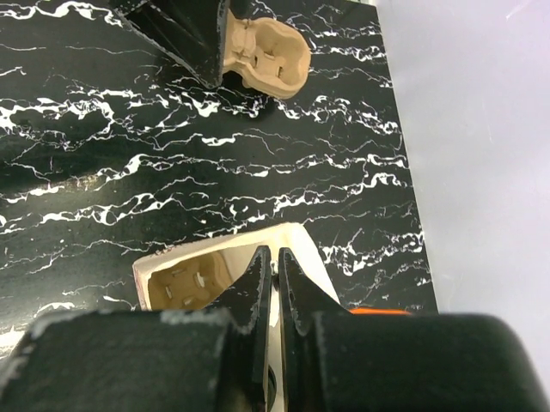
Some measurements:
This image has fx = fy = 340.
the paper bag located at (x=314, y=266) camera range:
248 mm.
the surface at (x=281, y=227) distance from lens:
249 mm.
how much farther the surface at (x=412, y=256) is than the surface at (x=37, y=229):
271 mm.
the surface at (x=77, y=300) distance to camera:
404 mm.
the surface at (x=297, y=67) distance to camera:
520 mm.
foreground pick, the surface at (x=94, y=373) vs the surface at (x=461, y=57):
The surface at (x=94, y=373).
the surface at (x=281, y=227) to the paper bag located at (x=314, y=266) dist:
37 mm.
